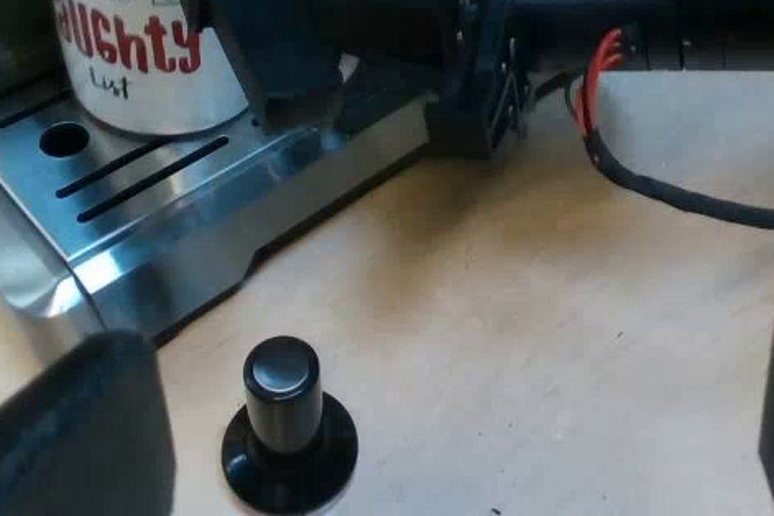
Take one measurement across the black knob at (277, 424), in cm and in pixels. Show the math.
True span ≈ 4.7 cm
Opposite edges: (235, 413), (357, 447)
Span in pixels = √((357 - 235)² + (447 - 413)²) = 127 px
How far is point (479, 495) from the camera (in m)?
0.368
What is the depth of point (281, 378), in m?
0.318
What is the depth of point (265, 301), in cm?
41.7
